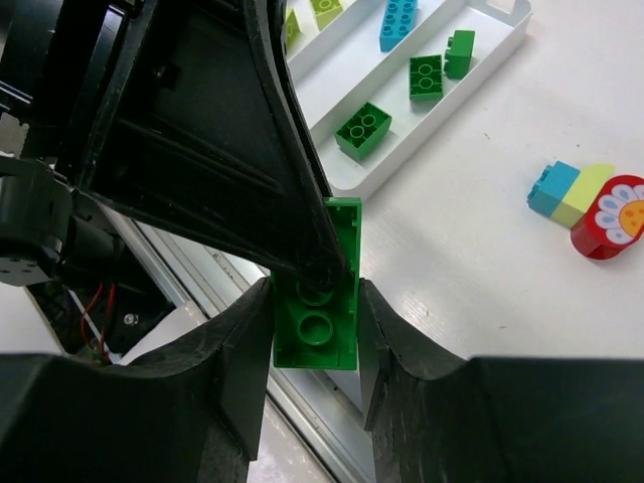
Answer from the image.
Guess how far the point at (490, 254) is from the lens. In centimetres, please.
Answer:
33.2
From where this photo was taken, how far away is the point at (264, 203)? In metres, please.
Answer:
0.120
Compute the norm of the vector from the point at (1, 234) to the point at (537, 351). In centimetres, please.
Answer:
39.7
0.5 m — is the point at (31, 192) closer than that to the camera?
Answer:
yes
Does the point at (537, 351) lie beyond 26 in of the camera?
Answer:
no
